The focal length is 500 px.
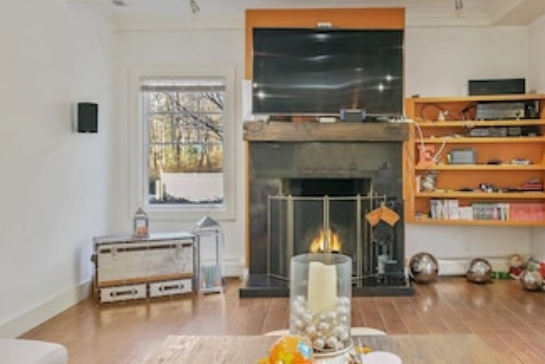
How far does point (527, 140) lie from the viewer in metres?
4.47

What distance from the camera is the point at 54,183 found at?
4.27 metres

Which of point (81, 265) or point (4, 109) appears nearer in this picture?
point (4, 109)

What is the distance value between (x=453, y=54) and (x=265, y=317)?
10.7ft

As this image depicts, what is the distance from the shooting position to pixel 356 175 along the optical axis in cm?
480

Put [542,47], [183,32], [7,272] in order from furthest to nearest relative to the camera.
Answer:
[183,32] → [542,47] → [7,272]

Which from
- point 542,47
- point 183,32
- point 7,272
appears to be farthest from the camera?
point 183,32

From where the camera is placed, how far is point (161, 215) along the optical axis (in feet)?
17.8

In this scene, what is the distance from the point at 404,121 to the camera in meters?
4.69

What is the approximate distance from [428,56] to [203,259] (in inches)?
120

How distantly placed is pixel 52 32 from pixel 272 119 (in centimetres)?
197

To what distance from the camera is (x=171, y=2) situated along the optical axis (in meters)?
4.80

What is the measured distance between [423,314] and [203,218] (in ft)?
7.44

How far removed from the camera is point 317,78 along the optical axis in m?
4.84

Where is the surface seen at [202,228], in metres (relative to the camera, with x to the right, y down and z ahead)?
(-0.64, 0.45, 4.88)

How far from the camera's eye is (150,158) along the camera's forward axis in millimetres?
5560

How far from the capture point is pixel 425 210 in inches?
195

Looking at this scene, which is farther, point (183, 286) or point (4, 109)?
point (183, 286)

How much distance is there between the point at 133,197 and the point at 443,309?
3349 mm

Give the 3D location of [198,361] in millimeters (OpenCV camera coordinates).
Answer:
(-252, 642, 1837)

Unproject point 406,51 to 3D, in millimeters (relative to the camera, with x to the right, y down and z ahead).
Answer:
(1416, -1369, 5033)

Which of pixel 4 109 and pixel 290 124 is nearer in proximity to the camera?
pixel 4 109

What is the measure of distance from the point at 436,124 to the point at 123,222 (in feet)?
11.2
